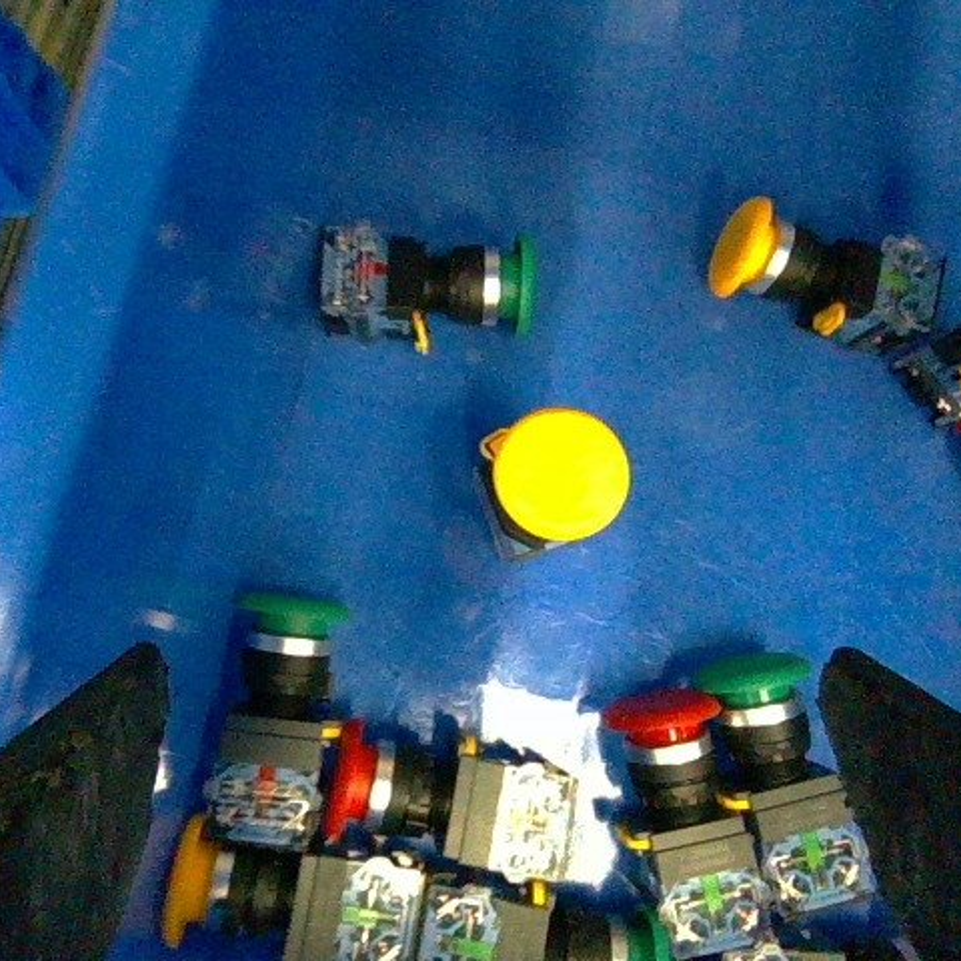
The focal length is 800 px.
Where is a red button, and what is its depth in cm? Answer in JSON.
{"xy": [661, 713], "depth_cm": 23.8}
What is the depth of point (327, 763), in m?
0.24
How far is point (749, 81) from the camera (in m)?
0.31
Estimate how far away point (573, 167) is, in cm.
30.1
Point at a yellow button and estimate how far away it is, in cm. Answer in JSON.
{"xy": [561, 477], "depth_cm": 20.9}
